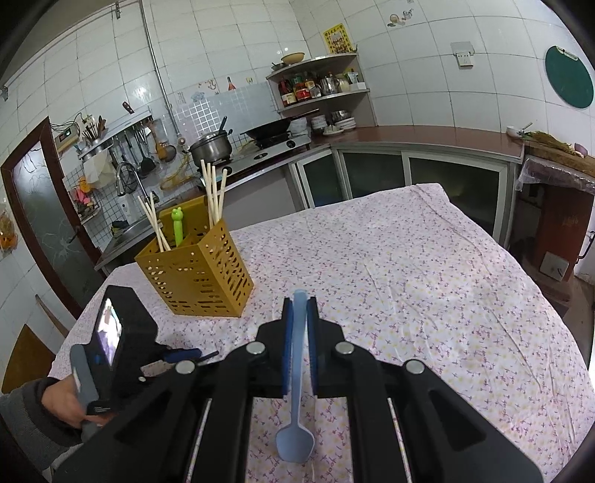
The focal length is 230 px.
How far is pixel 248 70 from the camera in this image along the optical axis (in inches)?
55.17

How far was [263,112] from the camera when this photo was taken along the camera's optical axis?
63.08 inches

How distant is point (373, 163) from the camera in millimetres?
1200

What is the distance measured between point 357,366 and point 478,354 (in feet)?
0.66

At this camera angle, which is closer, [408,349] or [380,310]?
[408,349]

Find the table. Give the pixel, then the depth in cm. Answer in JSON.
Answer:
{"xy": [428, 282], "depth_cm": 26.4}

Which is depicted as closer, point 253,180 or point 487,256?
point 487,256

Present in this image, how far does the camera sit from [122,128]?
39.49 inches

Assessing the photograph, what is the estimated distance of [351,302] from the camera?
0.28m

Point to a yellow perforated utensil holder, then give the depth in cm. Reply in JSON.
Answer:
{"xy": [197, 277], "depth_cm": 29.1}

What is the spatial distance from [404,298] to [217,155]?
1226 millimetres

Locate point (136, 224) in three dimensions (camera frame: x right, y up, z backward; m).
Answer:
(-1.019, 0.127, -1.180)

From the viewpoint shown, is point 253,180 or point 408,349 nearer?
point 408,349

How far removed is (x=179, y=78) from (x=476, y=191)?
1.92 meters

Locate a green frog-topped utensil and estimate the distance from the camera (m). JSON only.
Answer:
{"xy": [177, 225], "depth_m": 0.318}

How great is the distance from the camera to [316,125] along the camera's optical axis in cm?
171.6

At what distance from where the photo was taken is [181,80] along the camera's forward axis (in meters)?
1.17

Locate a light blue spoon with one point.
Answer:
(298, 394)

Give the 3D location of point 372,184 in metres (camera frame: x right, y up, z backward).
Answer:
(0.454, 0.362, -1.309)

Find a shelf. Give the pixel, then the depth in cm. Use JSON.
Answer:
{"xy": [320, 89], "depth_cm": 145.3}

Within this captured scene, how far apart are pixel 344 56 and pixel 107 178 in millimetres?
1854

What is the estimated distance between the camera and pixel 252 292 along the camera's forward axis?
0.36 meters
